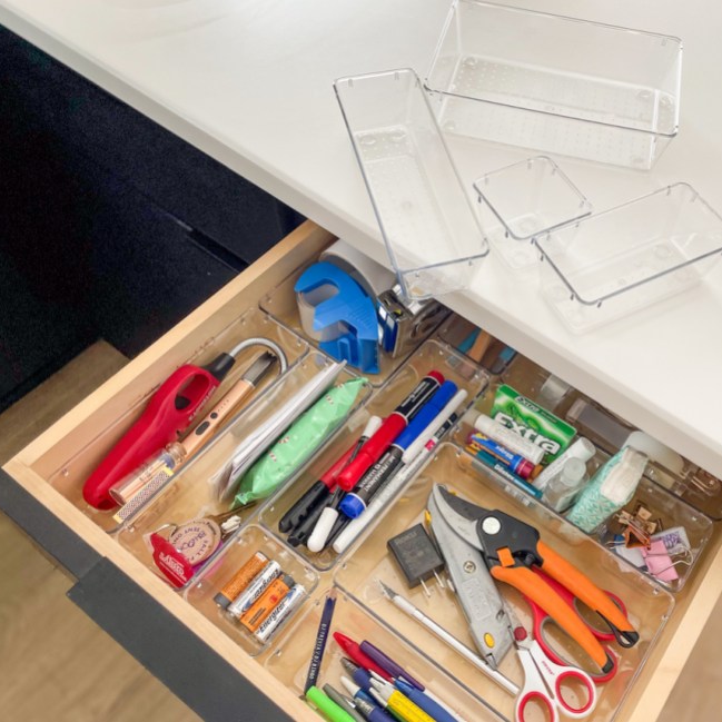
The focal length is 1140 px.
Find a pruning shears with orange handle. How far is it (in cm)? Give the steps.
Location: (520, 564)
Edge pixels: (433, 493), (629, 646)
Apparent span = √((629 − 433)² + (646 − 493)²) = 249 px
True span ≈ 19.9 cm
Depth = focal length × true span ÷ apparent span = 1140 × 19.9 ÷ 249 = 91.1 cm
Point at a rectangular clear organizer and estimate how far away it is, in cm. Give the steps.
Location: (204, 355)
Edge pixels: (63, 495), (286, 328)
Apparent span = √((286 − 63)² + (495 − 328)²) = 279 px
True span ≈ 23.1 cm
Depth = focal length × true span ÷ apparent span = 1140 × 23.1 ÷ 279 = 94.4 cm
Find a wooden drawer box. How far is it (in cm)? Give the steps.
Location: (191, 629)
Edge pixels: (8, 473), (681, 662)
Apparent span = √((681 − 8)² + (662 − 473)²) = 699 px
True span ≈ 52.0 cm
Depth = focal length × true span ÷ apparent span = 1140 × 52.0 ÷ 699 = 84.8 cm
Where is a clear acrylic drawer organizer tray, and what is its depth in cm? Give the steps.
Location: (411, 183)
Edge pixels: (371, 73), (453, 289)
Apparent span = √((453 − 371)² + (289 − 73)²) = 231 px
True span ≈ 18.1 cm
Depth = focal length × true span ÷ apparent span = 1140 × 18.1 ÷ 231 = 89.3 cm
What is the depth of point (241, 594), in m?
0.900
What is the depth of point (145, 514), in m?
0.917
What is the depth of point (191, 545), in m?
0.912
